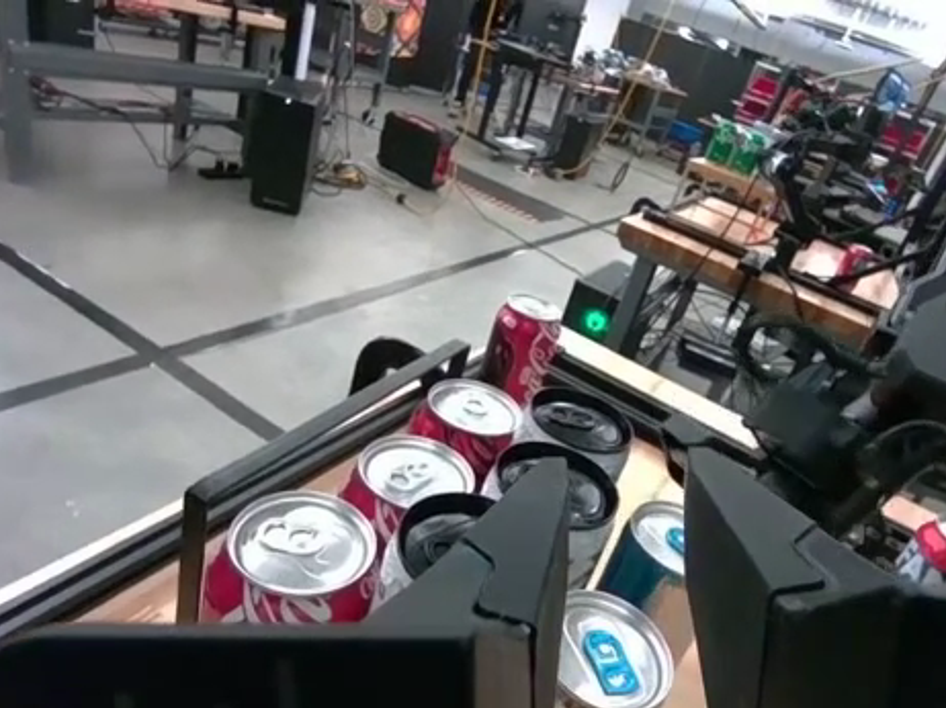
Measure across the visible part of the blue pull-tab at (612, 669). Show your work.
Real size ≈ 2.4 cm
Endpoints: (593, 630), (625, 694)
Size in pixels = √((625 − 593)² + (694 − 630)²) = 72 px
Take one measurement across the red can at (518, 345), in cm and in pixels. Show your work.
Real size ≈ 6.5 cm
Endpoints: (492, 334), (552, 361)
Size in pixels = √((552 − 492)² + (361 − 334)²) = 66 px
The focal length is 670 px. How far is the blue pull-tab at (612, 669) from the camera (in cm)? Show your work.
Depth = focal length × real size ÷ size in pixels = 670 × 2.4 ÷ 72 = 22.3 cm
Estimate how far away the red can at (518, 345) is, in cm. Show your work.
Depth = focal length × real size ÷ size in pixels = 670 × 6.5 ÷ 66 = 66.0 cm
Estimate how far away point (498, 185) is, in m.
5.241
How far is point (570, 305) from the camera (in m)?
2.432
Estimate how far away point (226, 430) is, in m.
1.880
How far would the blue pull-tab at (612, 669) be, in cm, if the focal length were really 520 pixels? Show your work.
Depth = focal length × real size ÷ size in pixels = 520 × 2.4 ÷ 72 = 17.3 cm
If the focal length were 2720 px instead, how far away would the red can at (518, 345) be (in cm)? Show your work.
Depth = focal length × real size ÷ size in pixels = 2720 × 6.5 ÷ 66 = 267.9 cm
